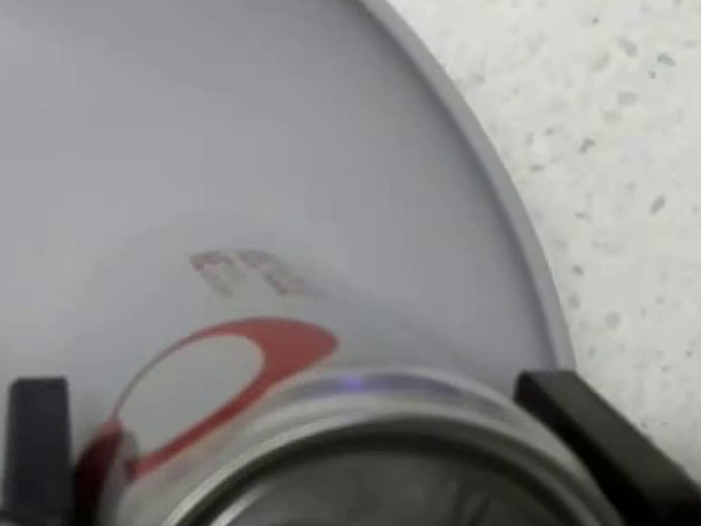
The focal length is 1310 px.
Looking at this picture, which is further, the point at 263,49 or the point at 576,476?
the point at 263,49

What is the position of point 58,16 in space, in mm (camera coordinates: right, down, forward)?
(-48, -41, 214)

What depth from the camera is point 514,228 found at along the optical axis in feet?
0.763

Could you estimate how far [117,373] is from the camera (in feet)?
0.732

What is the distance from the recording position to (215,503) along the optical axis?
132 millimetres

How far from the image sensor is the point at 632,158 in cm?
24.5

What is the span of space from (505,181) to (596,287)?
30 millimetres

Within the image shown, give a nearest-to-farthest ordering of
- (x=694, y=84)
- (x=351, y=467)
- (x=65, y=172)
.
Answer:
1. (x=351, y=467)
2. (x=65, y=172)
3. (x=694, y=84)

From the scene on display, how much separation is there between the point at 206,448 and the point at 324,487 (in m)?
0.013

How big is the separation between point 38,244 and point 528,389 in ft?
0.291

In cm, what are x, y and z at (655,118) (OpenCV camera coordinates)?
(5.1, -2.5, 24.5)

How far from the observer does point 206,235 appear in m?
0.224

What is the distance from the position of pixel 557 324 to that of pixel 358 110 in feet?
0.165

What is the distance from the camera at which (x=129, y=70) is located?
8.57 inches

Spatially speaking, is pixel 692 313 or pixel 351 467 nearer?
pixel 351 467

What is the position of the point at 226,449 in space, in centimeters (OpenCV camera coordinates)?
(-1.3, 1.9, 13.4)

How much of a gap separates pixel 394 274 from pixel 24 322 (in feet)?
0.211

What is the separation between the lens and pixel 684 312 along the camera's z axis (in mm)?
252

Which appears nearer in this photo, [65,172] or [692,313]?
[65,172]

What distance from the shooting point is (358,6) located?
0.739 ft

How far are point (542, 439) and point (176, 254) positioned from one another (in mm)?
97

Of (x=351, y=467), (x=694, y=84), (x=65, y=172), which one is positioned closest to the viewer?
(x=351, y=467)

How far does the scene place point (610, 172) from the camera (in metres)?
0.244
